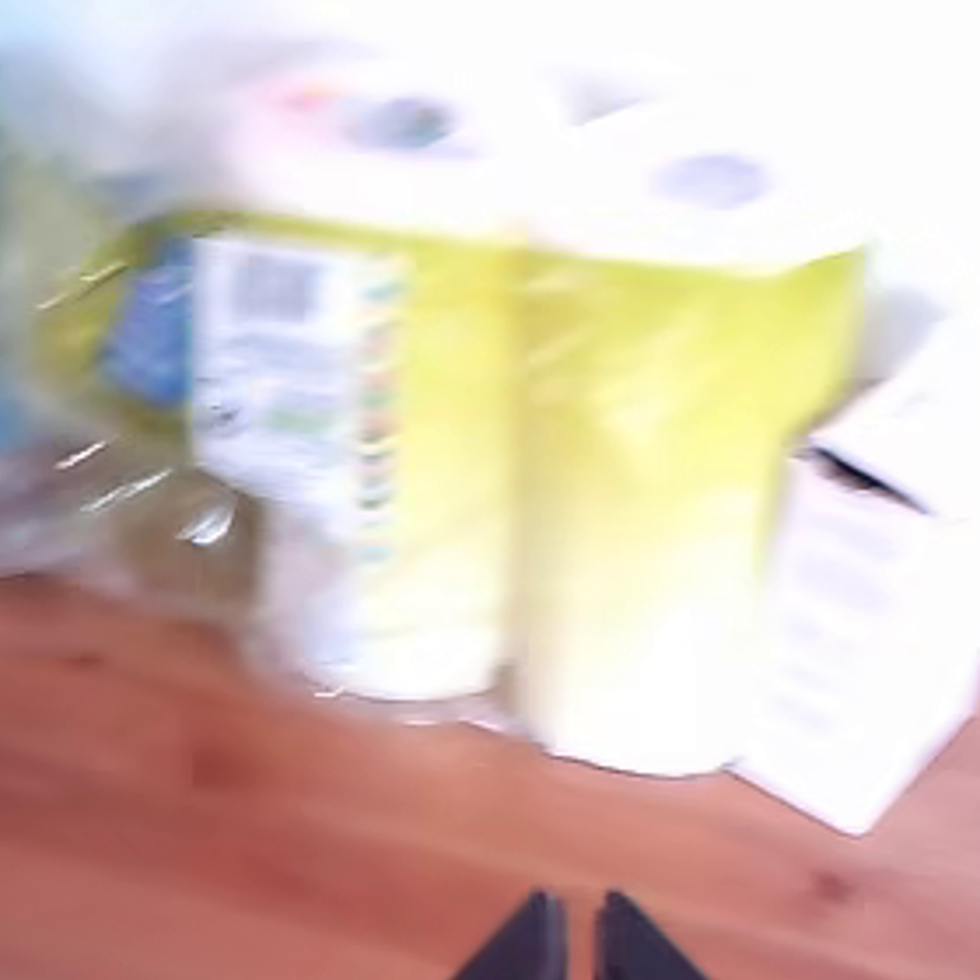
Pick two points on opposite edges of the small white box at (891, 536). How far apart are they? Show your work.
True span ≈ 17.2 cm
Endpoints: (842, 828), (921, 366)
Apparent span = √((921 − 842)² + (828 − 366)²) = 469 px
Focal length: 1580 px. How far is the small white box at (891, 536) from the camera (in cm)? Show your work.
Depth = focal length × true span ÷ apparent span = 1580 × 17.2 ÷ 469 = 57.9 cm
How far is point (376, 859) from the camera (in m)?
0.568
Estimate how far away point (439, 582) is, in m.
0.578
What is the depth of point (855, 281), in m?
0.502
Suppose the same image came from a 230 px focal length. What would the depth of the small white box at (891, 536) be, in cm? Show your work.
Depth = focal length × true span ÷ apparent span = 230 × 17.2 ÷ 469 = 8.4 cm
